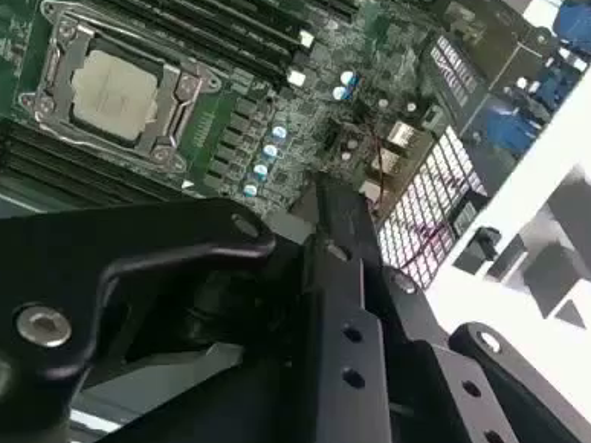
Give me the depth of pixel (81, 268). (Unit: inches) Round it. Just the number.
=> 3
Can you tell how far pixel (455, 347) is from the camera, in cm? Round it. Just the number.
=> 12
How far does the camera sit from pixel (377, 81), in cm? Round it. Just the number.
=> 34
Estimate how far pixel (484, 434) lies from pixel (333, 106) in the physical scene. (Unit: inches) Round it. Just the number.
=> 11
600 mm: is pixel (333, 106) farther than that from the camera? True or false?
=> False
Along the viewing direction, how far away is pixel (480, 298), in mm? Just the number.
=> 432
